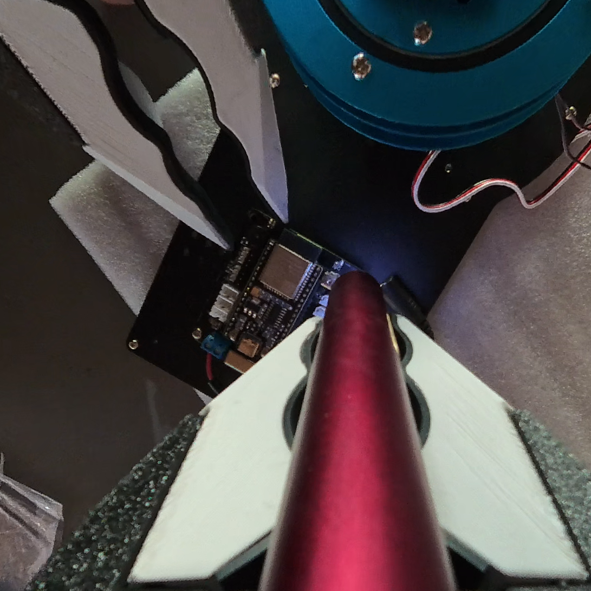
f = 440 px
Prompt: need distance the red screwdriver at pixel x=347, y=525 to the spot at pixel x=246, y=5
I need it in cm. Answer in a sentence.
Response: The actual distance between the red screwdriver at pixel x=347, y=525 and the spot at pixel x=246, y=5 is close to 16 centimetres.

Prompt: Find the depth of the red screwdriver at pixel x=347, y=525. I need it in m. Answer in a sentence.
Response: Measured from the camera, the red screwdriver at pixel x=347, y=525 is 0.05 metres away.

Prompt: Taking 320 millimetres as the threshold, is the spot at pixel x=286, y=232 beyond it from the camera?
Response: no

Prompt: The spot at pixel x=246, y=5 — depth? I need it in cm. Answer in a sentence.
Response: From the viewpoint of this photo, the spot at pixel x=246, y=5 is 16 centimetres away.

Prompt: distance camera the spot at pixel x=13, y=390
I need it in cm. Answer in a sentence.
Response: Seen from the camera, the spot at pixel x=13, y=390 lies at a depth of 28 centimetres.

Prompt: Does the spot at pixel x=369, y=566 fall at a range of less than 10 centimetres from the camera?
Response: yes

